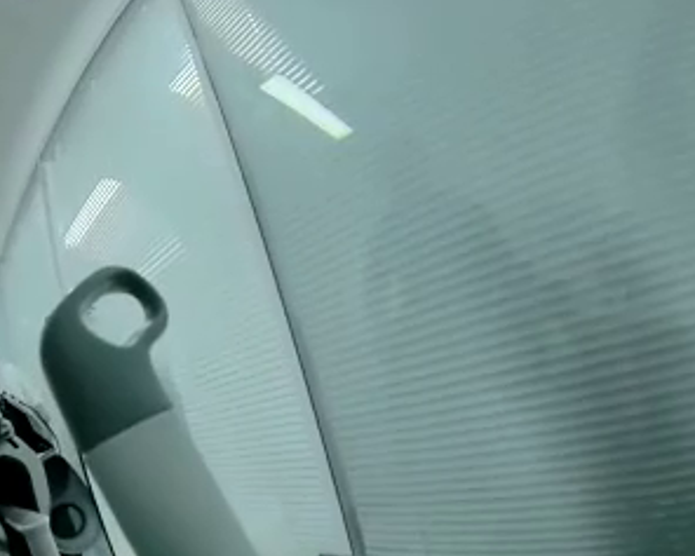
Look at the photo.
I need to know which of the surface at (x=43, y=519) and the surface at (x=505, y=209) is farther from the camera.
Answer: the surface at (x=505, y=209)
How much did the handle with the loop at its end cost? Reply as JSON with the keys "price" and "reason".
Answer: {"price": null, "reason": "The photo can't show what the handle cost."}
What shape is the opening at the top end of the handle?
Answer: The opening is a rounded oval.
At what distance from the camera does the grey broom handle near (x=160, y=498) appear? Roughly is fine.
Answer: around 6 centimetres
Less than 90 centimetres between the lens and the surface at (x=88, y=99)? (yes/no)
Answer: no
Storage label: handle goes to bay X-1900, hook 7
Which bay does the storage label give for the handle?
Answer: The label gives bay X-1900.
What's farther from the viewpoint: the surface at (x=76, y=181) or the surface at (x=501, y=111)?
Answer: the surface at (x=76, y=181)
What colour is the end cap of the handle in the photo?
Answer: The end cap is dark grey.
